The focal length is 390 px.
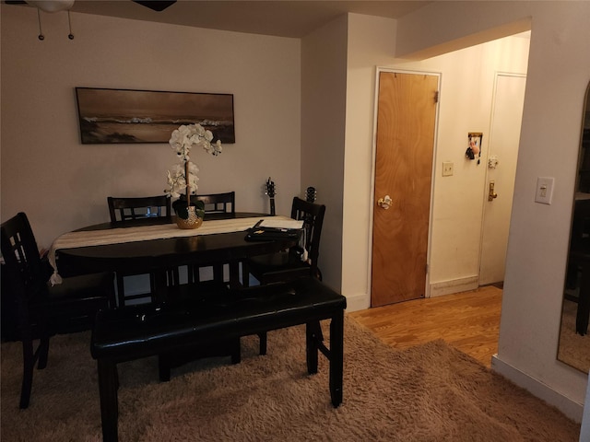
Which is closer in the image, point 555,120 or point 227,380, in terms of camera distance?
point 555,120

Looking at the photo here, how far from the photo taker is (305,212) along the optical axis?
2.87 metres

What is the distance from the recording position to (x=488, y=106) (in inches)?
137

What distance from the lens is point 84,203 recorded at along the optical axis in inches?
123

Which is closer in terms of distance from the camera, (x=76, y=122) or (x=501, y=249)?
(x=76, y=122)

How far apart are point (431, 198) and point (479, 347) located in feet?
4.23

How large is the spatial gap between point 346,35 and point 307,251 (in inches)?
63.9

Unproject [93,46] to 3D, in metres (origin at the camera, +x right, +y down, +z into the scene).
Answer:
(-1.52, -1.32, 2.96)

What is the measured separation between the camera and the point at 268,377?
7.70 feet

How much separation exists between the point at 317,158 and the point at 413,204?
92cm

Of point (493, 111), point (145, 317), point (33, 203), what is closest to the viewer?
point (145, 317)

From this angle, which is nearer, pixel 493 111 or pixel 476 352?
pixel 476 352

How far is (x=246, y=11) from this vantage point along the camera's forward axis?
9.29ft

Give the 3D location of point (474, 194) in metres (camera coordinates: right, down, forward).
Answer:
(1.64, -0.24, 3.61)

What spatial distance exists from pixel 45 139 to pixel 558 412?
12.2ft

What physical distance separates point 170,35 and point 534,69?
8.54ft

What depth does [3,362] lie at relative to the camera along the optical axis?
248 cm

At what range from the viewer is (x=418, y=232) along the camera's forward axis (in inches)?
136

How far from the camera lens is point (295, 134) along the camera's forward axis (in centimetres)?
373

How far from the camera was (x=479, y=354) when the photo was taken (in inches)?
105

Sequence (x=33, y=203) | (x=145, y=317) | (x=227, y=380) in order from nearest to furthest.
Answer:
(x=145, y=317), (x=227, y=380), (x=33, y=203)

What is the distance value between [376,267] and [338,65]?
5.48 ft

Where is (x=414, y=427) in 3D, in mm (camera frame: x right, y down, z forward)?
(586, 1016, 1933)
